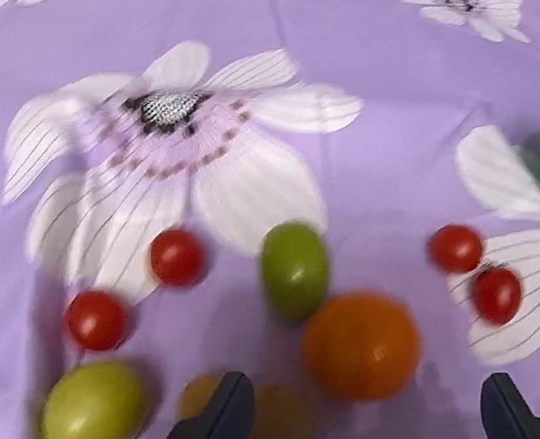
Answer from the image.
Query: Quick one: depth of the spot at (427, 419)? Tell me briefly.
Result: Roughly 0.156m from the viewpoint.
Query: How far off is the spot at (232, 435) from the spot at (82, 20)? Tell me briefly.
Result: Around 0.429m, point to point.
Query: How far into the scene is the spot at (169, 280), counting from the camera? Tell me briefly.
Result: Estimated at 0.183m.
